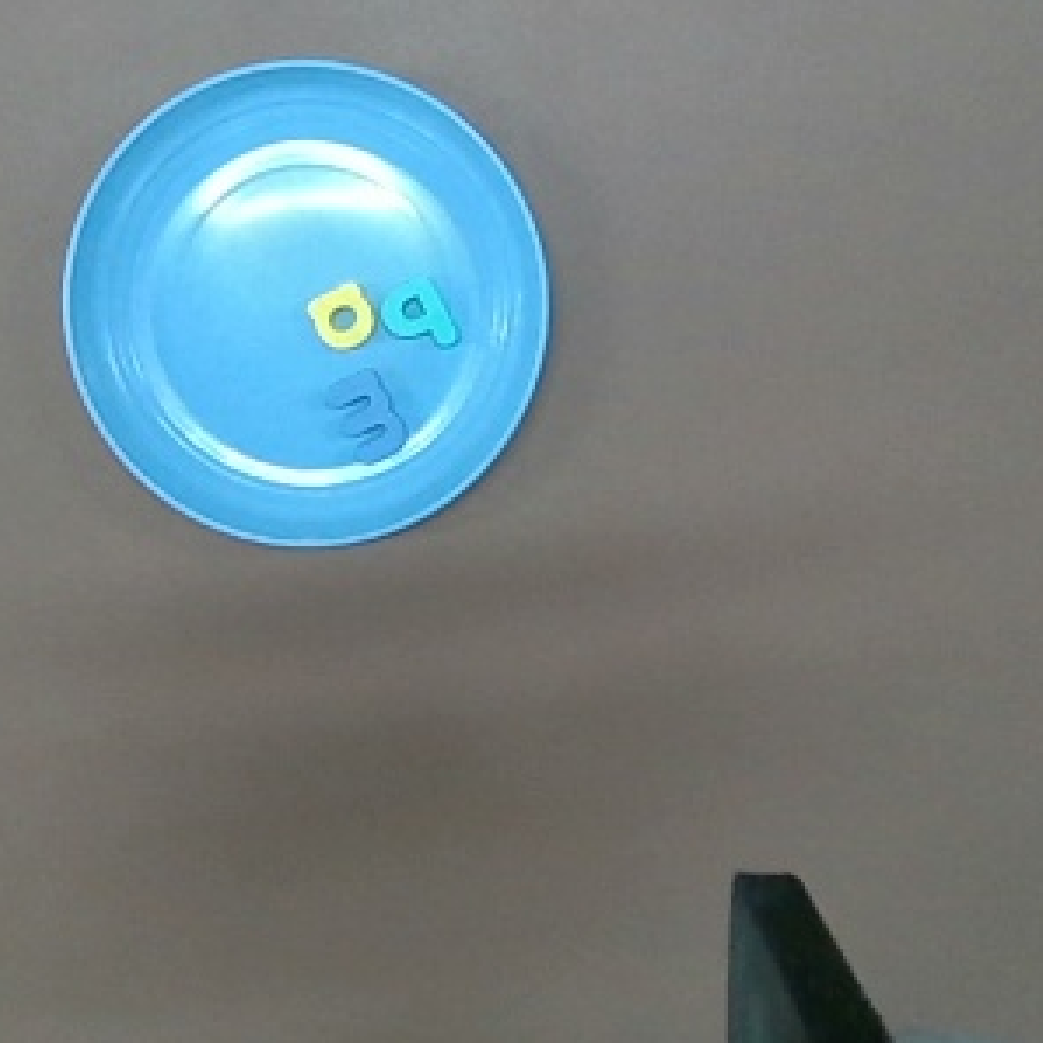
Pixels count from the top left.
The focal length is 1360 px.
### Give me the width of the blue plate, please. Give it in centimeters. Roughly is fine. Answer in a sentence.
That'd be about 20 cm.

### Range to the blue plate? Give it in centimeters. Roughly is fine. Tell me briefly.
About 57 cm.

